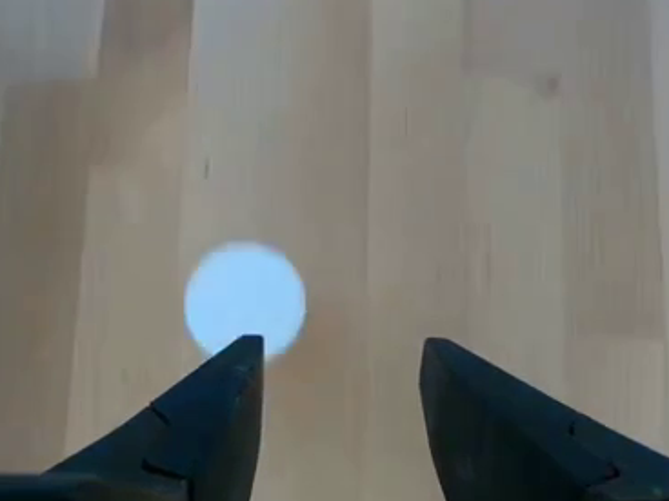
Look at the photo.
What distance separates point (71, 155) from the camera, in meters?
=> 0.295
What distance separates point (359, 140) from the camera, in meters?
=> 0.301
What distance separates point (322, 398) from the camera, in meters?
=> 0.277
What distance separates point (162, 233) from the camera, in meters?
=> 0.289
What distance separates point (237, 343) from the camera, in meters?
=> 0.098
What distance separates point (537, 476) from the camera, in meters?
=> 0.067
